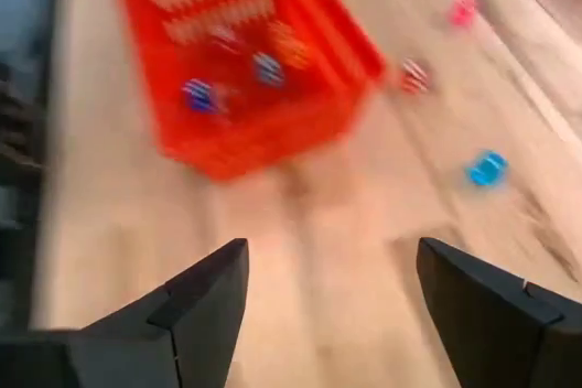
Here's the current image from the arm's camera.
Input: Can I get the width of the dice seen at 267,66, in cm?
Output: 1.9 cm.
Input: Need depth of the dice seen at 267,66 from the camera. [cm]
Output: 24.1 cm.
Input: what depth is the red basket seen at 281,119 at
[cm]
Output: 16.4 cm.
